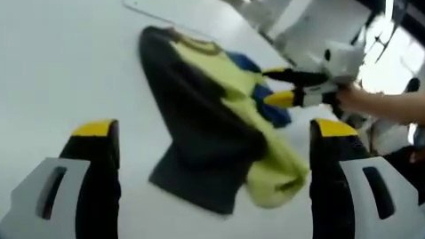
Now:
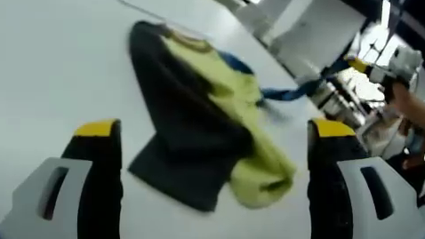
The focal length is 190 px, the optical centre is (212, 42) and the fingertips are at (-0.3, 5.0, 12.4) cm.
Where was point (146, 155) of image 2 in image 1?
[164, 165]
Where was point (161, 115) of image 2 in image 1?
[176, 122]
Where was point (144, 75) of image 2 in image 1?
[156, 83]
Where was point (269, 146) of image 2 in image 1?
[282, 147]
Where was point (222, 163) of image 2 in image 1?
[237, 166]
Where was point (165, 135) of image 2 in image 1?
[181, 143]
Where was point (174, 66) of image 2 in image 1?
[185, 71]
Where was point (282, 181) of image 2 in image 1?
[295, 181]
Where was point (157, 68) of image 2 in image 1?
[169, 75]
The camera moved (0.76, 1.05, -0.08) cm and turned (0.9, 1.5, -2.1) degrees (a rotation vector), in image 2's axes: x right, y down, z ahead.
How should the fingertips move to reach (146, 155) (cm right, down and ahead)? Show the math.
Same point in image 1: (164, 165)
Lens distortion: too large to triangulate
Depth by eye ≈ 14.4 cm
Right of the camera ≈ -6.2 cm
Down from the camera ≈ 10.5 cm
Offset = (right, down, depth) - fingertips = (-6.2, 10.5, 14.4) - (-0.3, 5.0, 12.4) = (-5.9, 5.5, 2.0) cm
Is that point where the fingertips would close? no
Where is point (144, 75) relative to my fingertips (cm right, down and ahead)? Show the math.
Same point in image 1: (156, 83)
Lens distortion: small
Corrected for the turn = (156, 83) rotated by (-0.9, -1.5, 2.1) degrees = (149, 84)
Shift in y = 84 - 75 = 9 px, too small to triangulate
Depth by eye ≈ 22.6 cm
Right of the camera ≈ -8.6 cm
Down from the camera ≈ 4.3 cm
Offset = (right, down, depth) - fingertips = (-8.6, 4.3, 22.6) - (-0.3, 5.0, 12.4) = (-8.3, -0.7, 10.2) cm
Is that point where the fingertips would close? no
